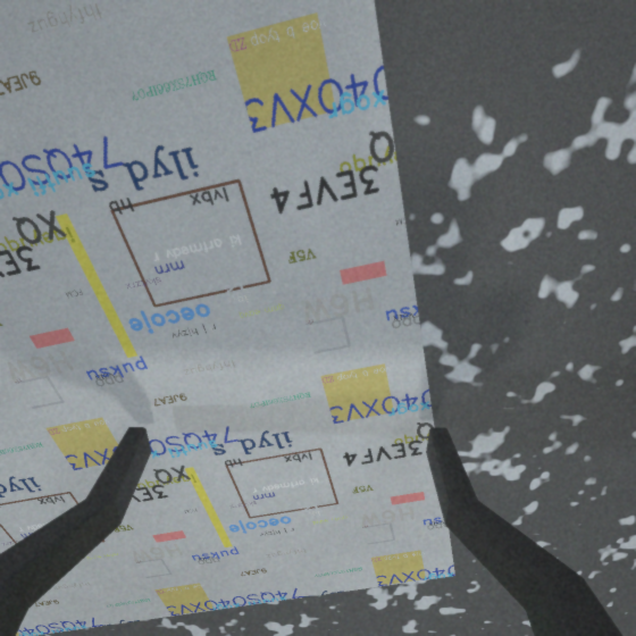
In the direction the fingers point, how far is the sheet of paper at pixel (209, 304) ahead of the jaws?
1 cm
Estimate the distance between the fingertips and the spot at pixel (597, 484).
12 cm
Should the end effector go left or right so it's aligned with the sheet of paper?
left
